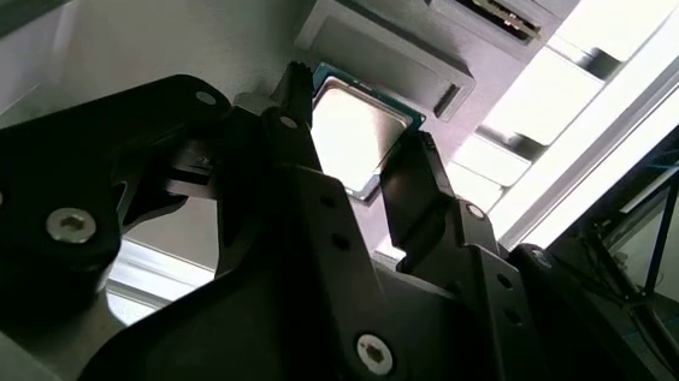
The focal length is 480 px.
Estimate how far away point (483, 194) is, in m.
0.20
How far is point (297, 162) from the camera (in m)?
0.10
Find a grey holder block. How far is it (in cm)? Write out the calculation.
Pixel: (359, 42)
Endpoints: (307, 16), (464, 99)
Size in the image = sqrt((464 - 307)^2 + (99 - 16)^2) = 178 px
True size: about 5.8 cm
Depth = focal length * true size / size in the image = 480 * 5.8 / 178 = 15.6 cm
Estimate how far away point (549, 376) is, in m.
0.08
